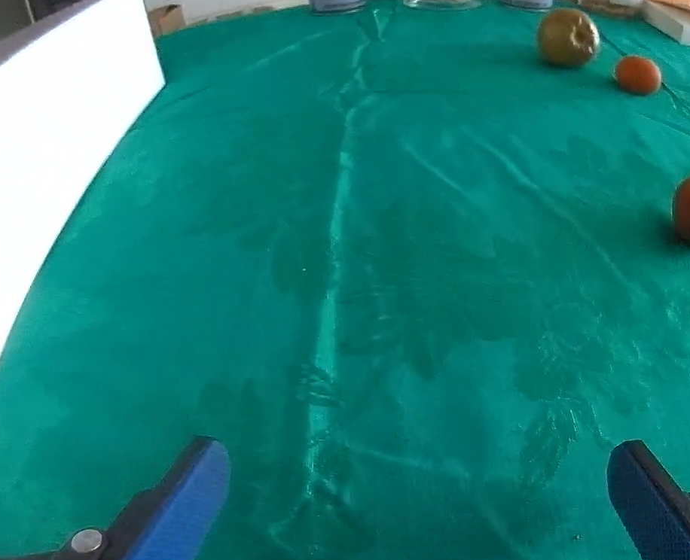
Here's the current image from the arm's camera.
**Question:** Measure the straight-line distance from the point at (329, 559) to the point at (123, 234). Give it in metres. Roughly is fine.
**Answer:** 0.18 metres

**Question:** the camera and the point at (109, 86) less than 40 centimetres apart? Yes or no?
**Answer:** yes

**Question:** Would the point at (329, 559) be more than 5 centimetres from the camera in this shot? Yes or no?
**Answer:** yes

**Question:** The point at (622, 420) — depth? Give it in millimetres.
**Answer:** 115 millimetres

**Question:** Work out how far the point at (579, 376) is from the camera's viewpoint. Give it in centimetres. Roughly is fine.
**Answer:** 13 centimetres

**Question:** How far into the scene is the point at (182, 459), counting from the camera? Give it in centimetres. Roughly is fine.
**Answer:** 10 centimetres

